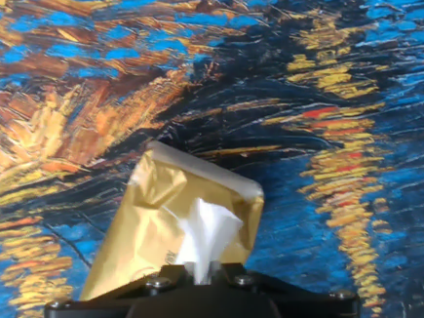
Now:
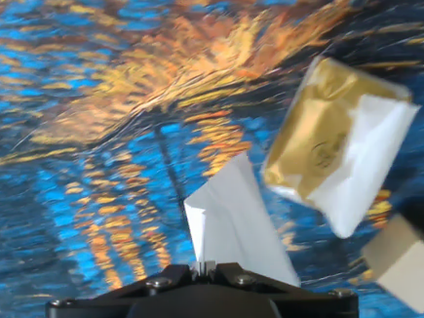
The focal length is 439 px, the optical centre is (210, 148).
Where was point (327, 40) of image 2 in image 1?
[163, 122]
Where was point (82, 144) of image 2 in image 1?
out of view
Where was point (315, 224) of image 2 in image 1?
out of view
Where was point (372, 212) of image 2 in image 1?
out of view
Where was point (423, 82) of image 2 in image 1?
[286, 170]
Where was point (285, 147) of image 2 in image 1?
[105, 271]
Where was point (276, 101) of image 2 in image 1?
[102, 202]
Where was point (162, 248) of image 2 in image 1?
out of view
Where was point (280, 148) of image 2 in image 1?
[100, 272]
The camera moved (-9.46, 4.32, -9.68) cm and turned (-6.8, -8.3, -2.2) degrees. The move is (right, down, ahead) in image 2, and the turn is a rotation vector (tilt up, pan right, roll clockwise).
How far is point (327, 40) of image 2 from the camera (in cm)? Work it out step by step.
Same point in image 1: (163, 122)
Lens distortion: small
With the camera's turn undone = (163, 122) rotated by (6.8, 8.3, 2.2) degrees = (229, 69)
Shift in x = 229 − 327 = -98 px
Pixels from centre = 229 − 210 = 19 px
Depth = (focal length × move right − pixels from centre × move ahead) / shift = (439 × (-9.46) − 19 × (-9.68)) / (-98) = (-4152.94 − (-183.92)) / (-98) = -3969.02 / (-98) = 40.5 cm
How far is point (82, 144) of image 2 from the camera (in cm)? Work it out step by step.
Same point in image 1: out of view, so can't triangulate
Estimated depth ≈ 45.9 cm
